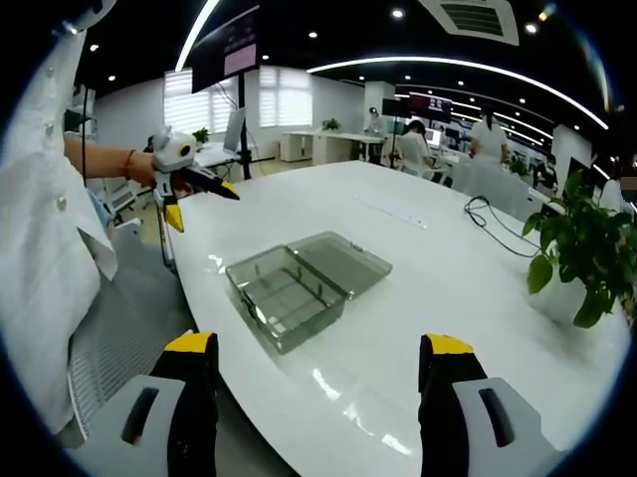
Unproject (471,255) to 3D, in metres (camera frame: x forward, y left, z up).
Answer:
(0.429, -0.383, -0.031)

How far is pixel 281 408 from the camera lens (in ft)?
0.586

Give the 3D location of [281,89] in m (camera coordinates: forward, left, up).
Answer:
(4.336, 0.976, 3.982)

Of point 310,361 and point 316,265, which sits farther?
point 316,265

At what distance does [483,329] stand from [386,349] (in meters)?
0.184

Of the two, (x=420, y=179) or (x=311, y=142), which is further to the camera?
(x=311, y=142)

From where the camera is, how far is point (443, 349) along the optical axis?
110mm

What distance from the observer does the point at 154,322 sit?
21.4 cm

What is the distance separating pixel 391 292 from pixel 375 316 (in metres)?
0.063

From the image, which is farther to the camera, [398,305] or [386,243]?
[386,243]

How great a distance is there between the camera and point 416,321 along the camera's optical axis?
0.284m

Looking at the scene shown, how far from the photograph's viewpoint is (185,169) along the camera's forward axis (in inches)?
12.88

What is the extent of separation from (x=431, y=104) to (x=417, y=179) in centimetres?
189.6

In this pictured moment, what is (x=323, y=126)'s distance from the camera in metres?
4.164

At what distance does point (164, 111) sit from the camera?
3048mm

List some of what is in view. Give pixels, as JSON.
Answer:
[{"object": "white buttoned shirt", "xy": [50, 199]}]

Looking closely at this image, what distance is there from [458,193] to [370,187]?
511 millimetres

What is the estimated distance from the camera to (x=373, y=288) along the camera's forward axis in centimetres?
34.9
